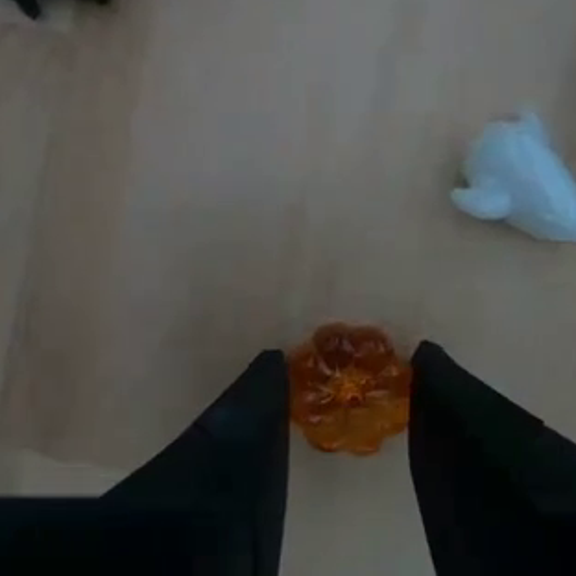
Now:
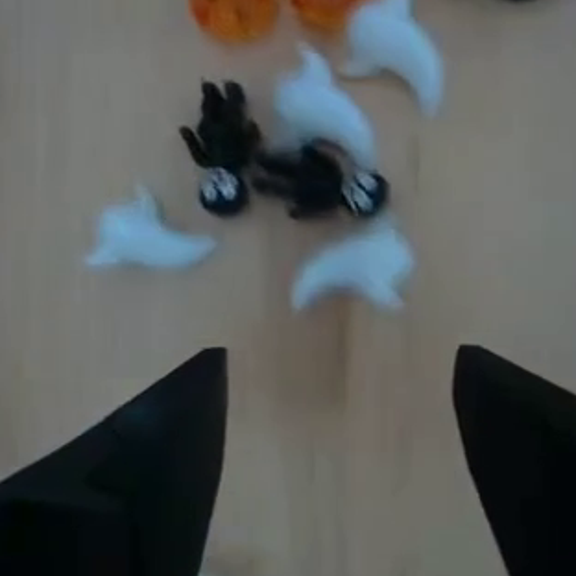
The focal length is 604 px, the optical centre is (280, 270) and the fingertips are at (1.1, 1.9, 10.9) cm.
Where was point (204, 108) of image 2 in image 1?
out of view
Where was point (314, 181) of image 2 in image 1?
out of view
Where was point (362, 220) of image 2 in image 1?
out of view
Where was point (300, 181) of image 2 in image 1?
out of view
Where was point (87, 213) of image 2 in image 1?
[442, 126]
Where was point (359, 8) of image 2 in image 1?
out of view
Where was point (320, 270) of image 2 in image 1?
out of view
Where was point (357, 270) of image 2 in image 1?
out of view
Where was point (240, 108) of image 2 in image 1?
out of view
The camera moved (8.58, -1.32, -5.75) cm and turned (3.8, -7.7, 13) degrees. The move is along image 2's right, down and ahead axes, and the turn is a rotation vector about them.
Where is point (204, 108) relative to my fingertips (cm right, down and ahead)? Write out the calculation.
Same point in image 1: out of view, so can't triangulate
Depth by eye ≈ 15.7 cm
Right of the camera = (x - centre x) × depth / focal length = (204 - 280) × 15.7 / 604 = -2.0 cm
Down from the camera = (y - centre y) × depth / focal length = (108 - 270) × 15.7 / 604 = -4.2 cm
Offset = (right, down, depth) - fingertips = (-2.0, -4.2, 15.7) - (1.1, 1.9, 10.9) = (-3.1, -6.1, 4.8) cm
Between the fingers? no
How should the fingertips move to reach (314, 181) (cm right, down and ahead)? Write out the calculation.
Same point in image 1: out of view, so can't triangulate
Depth by eye ≈ 15.2 cm
Right of the camera = (x - centre x) × depth / focal length = (314 - 280) × 15.2 / 604 = 0.9 cm
Down from the camera = (y - centre y) × depth / focal length = (181 - 270) × 15.2 / 604 = -2.2 cm
Offset = (right, down, depth) - fingertips = (0.9, -2.2, 15.2) - (1.1, 1.9, 10.9) = (-0.2, -4.1, 4.3) cm
Between the fingers? no
